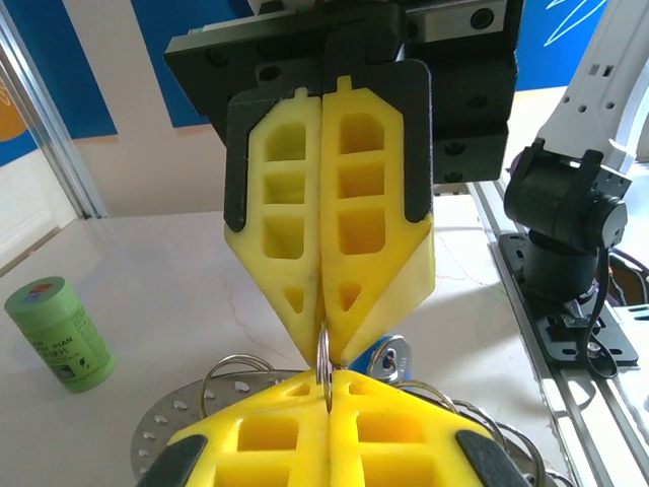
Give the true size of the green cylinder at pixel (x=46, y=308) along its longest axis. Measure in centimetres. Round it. roughly 11 centimetres
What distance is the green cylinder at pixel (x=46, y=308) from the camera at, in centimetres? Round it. roughly 34 centimetres
